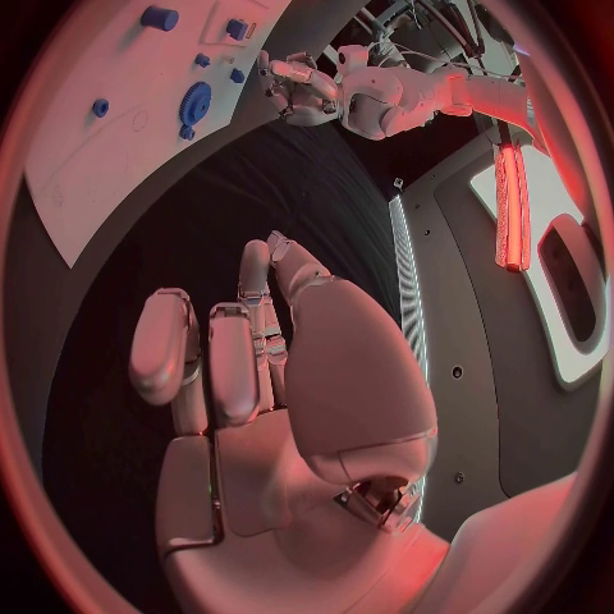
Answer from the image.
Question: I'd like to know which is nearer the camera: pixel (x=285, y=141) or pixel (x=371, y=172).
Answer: pixel (x=285, y=141)

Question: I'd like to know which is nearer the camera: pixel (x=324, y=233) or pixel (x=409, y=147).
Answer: pixel (x=324, y=233)

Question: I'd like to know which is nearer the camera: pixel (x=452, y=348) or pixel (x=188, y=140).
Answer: pixel (x=188, y=140)

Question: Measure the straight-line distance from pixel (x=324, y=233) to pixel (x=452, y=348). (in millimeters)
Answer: 1230 mm

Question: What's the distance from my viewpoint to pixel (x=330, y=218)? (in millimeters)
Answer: 1191 mm

